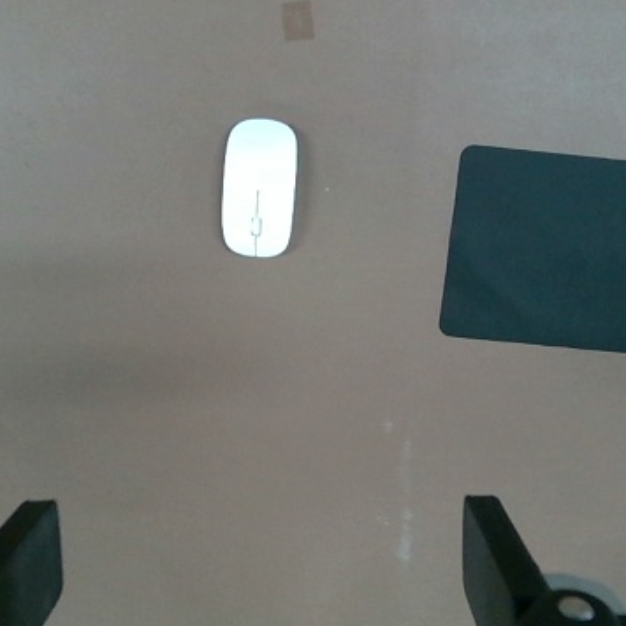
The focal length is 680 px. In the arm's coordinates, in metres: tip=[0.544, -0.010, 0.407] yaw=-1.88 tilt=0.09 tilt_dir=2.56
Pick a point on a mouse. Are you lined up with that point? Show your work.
Mouse: pixel (261, 152)
Going straight down, the gripper lands at: (307, 241)
Error right in the image ≈ -0.037 m
Error up in the image ≈ 0.075 m
Image right, in the arm's axes = (cos(yaw), sin(yaw)) = (cos(-1.88), sin(-1.88)) = (-0.304, -0.953)
Image up, in the arm's axes = (-sin(yaw), cos(yaw)) = (0.953, -0.304)
Move = error right × image right + error up × image up = -0.037 × (-0.304, -0.953) + 0.075 × (0.953, -0.304) = (0.083, 0.012) m
New position = tip + move = (0.544, -0.010) + (0.083, 0.012) = (0.627, 0.002) m
Distance to move = √(0.083² + 0.012²) = 0.084 m
Lined up (within 0.02 m)? 0.084 ≥ 0.02, so no
